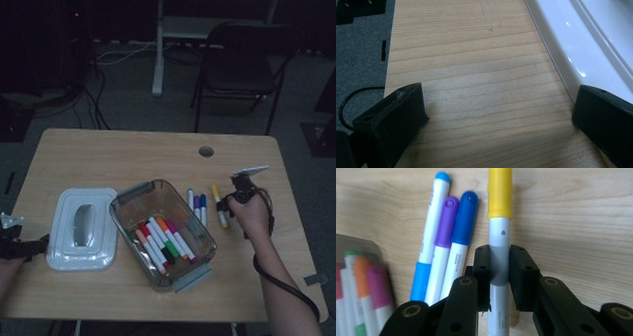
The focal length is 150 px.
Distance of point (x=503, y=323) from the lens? That's 9.3 centimeters.
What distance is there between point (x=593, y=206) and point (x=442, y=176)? I get 12.7 centimeters.
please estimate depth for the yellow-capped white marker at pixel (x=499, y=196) Estimated at 8.9 centimeters.
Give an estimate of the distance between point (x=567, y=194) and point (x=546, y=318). Looks like 9.3 centimeters.
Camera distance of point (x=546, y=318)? Around 6.8 centimeters.
